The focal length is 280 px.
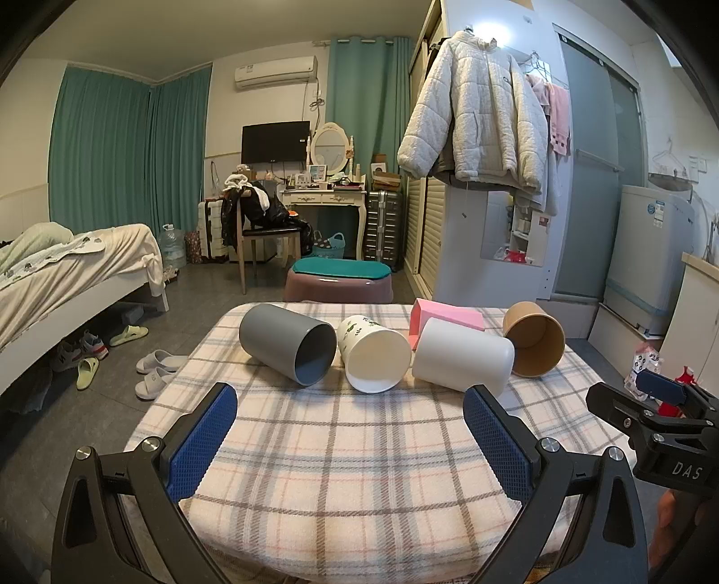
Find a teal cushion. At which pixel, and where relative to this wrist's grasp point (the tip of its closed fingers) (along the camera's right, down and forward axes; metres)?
[341,268], offset (-0.022, -0.158, 0.724)

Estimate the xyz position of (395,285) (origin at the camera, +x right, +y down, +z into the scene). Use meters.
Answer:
(0.371, -0.182, 2.166)

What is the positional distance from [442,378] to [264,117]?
3.074 metres

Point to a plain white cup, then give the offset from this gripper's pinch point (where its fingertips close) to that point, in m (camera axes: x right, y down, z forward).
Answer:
(463, 355), offset (0.114, 0.012, 0.125)

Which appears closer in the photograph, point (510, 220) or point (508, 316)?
point (508, 316)

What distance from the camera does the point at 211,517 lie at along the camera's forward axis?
0.138 m

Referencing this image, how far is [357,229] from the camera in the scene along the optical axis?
2.455m

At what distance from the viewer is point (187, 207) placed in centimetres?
279.7

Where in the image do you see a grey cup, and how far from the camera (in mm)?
[287,343], 267 mm

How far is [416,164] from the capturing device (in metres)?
0.857

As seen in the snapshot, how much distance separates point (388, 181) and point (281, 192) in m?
0.942

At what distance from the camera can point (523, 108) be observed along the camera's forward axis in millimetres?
733

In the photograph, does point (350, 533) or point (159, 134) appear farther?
point (159, 134)

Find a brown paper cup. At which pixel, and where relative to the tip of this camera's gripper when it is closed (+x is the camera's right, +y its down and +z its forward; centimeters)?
[534, 337], offset (27.3, 0.9, 20.7)

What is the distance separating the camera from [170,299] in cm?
175.2

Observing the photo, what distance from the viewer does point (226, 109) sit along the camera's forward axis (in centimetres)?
228.2

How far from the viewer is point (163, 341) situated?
4.063ft

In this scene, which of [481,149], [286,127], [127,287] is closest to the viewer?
[481,149]

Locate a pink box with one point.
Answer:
[445,316]

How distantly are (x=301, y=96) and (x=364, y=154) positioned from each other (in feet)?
3.113

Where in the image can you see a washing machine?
(647, 260)

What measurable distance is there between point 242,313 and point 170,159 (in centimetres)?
348.2

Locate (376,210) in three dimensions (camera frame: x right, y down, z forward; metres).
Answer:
(0.239, -0.833, 2.252)
